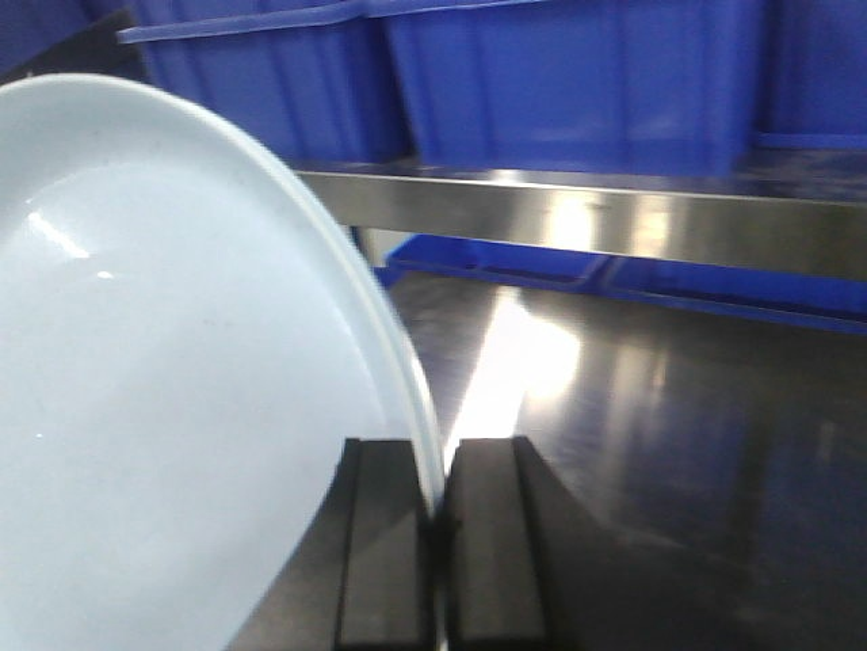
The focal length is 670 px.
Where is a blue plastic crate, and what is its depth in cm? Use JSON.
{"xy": [640, 87], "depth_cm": 56.4}
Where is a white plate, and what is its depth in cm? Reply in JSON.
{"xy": [199, 338], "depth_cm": 17.0}
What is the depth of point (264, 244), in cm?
15.7
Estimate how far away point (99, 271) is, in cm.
17.8
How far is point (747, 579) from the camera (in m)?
0.346
